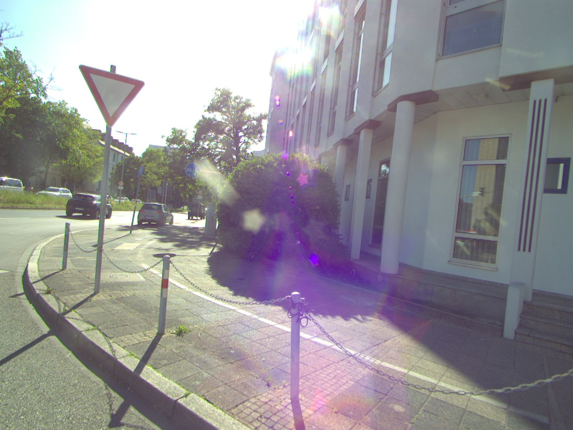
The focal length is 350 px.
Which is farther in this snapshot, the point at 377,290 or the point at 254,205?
the point at 254,205

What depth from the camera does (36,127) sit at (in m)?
50.4

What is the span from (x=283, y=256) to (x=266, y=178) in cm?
218

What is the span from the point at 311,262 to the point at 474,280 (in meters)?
4.08

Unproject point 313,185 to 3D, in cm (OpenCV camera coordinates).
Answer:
(75, -76, 970)

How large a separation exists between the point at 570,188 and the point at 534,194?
4.77 feet

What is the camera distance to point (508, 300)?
5631 millimetres

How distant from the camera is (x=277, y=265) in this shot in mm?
9573

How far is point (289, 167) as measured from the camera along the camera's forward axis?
33.4 feet

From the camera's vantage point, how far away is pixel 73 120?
5779cm

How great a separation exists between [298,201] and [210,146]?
2279 cm

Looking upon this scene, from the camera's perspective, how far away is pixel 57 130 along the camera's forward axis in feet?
182

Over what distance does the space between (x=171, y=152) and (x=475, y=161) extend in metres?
26.8

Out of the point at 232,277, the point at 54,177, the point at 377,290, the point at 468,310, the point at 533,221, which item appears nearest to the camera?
the point at 533,221

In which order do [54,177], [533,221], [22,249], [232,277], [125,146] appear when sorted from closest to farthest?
[533,221], [232,277], [22,249], [125,146], [54,177]

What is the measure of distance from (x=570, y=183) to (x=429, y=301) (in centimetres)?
331

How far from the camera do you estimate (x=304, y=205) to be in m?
9.40

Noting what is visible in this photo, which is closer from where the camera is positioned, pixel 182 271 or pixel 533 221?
pixel 533 221

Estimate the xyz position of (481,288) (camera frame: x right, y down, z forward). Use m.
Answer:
(3.79, 1.37, 6.74)

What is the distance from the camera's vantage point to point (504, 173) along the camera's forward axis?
287 inches

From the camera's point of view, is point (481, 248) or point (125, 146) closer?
point (481, 248)

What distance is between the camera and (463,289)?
618 cm

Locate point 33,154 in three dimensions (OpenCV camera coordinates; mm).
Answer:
(-33875, -7702, 48325)
